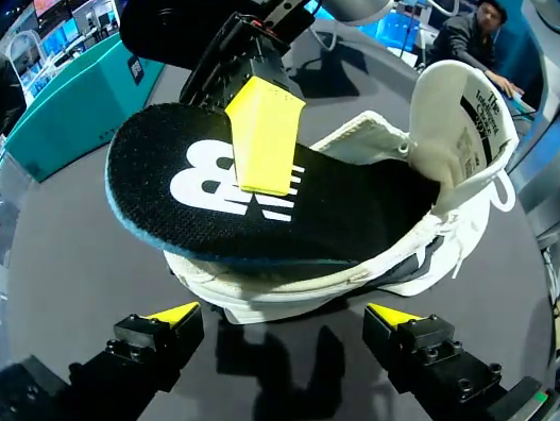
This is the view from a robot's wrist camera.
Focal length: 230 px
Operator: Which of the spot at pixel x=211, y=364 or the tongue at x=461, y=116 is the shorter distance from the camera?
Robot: The tongue at x=461, y=116
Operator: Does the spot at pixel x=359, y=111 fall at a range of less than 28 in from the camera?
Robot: Yes
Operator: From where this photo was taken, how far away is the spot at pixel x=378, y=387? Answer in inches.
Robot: 5 in
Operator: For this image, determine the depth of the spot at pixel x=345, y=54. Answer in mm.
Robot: 411 mm
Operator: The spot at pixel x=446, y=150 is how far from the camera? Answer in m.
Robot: 0.10 m
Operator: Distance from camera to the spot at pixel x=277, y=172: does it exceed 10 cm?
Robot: No
